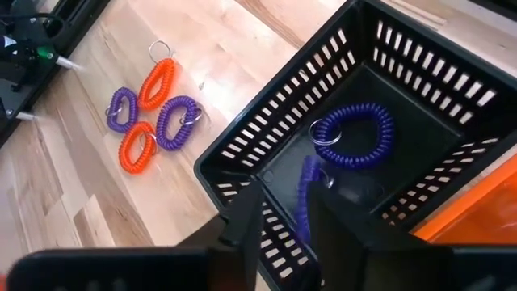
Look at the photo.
- Is 8 in more than the distance from the fingertips to the black basket at (266, 130)?
- yes
